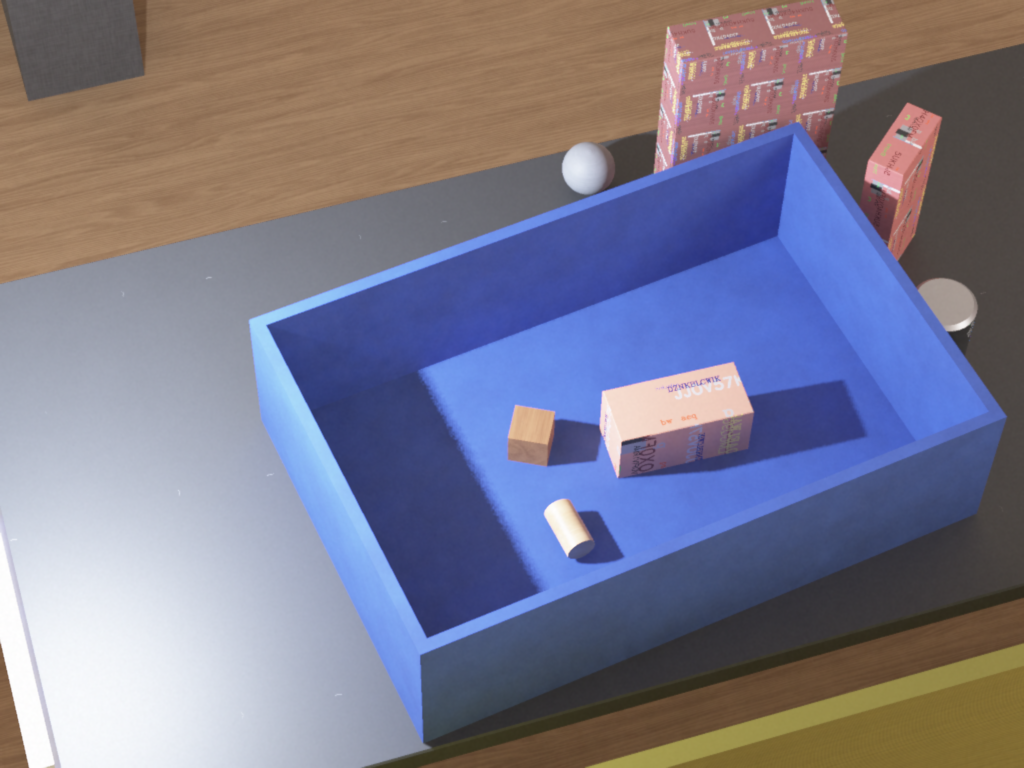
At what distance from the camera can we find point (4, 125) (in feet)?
12.861

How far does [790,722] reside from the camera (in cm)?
209.8

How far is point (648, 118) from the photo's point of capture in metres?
3.945

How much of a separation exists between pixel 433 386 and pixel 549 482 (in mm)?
165

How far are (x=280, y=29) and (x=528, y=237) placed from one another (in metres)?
1.689

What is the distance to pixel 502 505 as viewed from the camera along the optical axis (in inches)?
96.94

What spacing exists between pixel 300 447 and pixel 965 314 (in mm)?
666

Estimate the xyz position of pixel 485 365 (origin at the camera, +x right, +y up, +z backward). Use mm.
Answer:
(-27, 19, -2559)

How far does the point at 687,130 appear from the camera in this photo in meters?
2.512

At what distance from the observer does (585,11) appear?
407.6 cm

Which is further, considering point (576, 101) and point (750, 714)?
point (576, 101)

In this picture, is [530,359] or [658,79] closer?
[530,359]

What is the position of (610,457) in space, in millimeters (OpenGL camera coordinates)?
(99, -74, -2496)

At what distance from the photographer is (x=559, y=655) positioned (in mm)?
2299

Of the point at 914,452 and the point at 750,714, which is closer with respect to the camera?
the point at 914,452

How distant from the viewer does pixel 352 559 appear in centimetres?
231.9

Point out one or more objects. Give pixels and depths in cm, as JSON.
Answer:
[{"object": "box", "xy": [900, 177], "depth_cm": 247.1}, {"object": "cube", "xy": [531, 435], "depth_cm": 246.2}]

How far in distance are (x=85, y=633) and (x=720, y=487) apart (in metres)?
0.637
